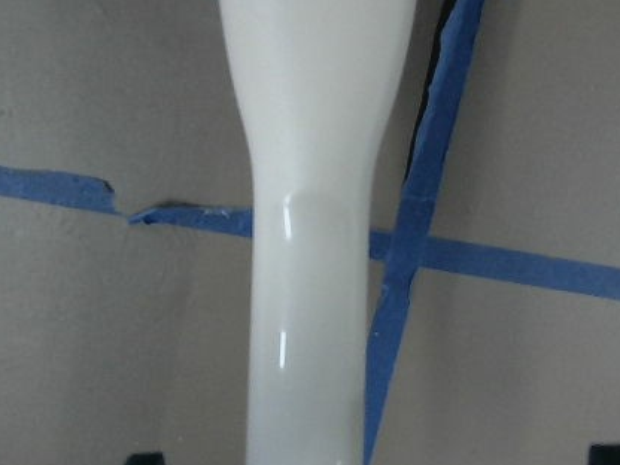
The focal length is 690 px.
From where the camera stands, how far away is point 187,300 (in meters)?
0.204

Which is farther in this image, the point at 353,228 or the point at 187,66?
the point at 187,66

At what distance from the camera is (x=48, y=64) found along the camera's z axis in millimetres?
180

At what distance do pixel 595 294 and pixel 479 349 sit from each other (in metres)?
0.037

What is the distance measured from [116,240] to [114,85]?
4.4 centimetres

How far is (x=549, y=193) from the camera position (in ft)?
0.625

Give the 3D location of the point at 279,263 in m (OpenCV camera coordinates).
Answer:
(-0.006, 0.006, 0.132)

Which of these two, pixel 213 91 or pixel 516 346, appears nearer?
pixel 213 91

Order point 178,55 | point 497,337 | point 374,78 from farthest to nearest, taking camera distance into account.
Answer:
point 497,337, point 178,55, point 374,78

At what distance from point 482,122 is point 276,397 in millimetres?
95

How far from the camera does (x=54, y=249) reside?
7.80 inches

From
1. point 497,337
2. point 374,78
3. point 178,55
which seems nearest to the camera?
point 374,78

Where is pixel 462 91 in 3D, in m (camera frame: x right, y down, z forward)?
(0.040, -0.037, 0.179)

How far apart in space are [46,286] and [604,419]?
175 millimetres

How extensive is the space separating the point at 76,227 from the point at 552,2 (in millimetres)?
141

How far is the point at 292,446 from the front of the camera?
13.2 centimetres

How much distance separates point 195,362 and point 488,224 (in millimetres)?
96

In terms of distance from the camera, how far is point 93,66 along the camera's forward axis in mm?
180

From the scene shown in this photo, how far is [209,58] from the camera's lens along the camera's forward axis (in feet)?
0.586

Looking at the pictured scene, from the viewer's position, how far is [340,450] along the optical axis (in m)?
0.136

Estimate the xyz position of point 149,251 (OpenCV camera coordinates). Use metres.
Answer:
(-0.046, 0.005, 0.198)

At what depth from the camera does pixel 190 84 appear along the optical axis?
181 millimetres
